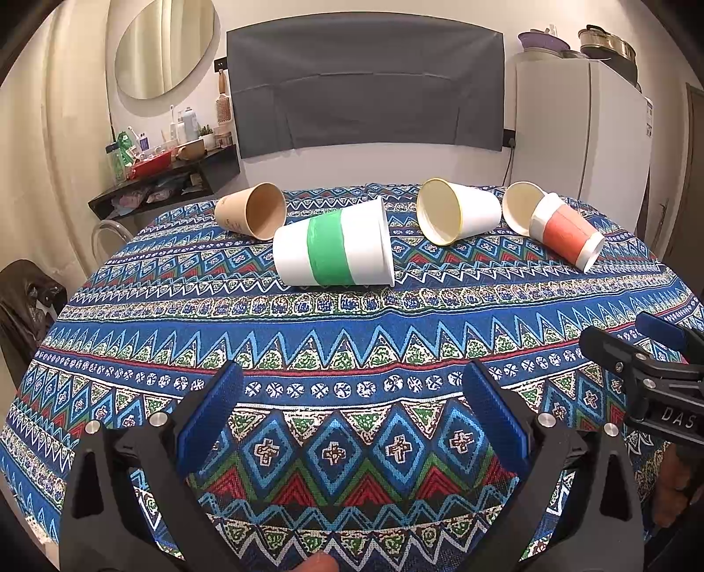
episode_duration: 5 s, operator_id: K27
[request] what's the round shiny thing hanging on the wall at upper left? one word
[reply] Mirror
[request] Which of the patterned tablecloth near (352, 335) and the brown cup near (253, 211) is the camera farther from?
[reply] brown cup
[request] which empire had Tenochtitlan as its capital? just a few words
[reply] The Aztec Empire
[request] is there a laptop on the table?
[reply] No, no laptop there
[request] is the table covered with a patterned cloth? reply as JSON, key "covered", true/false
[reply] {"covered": true}
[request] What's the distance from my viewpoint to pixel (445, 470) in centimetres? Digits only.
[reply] 11.0
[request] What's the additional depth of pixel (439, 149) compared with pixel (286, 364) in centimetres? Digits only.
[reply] 84.1
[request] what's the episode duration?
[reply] 5 s
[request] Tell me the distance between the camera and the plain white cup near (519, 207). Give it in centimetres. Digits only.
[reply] 31.2
